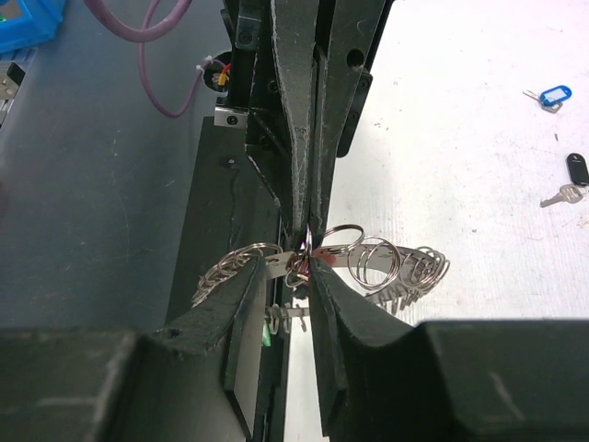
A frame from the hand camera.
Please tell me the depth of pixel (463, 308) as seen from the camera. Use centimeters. 41.0cm
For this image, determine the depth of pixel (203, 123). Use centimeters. 56.2cm
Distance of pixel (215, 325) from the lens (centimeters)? 7.9cm
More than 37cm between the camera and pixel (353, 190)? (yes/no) yes
